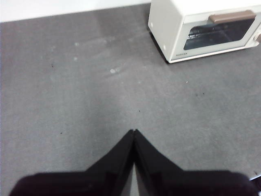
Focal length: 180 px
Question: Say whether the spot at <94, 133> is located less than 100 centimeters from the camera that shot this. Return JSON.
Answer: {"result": true}

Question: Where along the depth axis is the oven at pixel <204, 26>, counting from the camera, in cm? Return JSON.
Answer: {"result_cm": 51.5}

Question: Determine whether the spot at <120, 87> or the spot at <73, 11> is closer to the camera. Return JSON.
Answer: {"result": "spot at <120, 87>"}

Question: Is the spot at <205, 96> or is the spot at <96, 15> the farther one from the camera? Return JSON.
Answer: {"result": "spot at <96, 15>"}

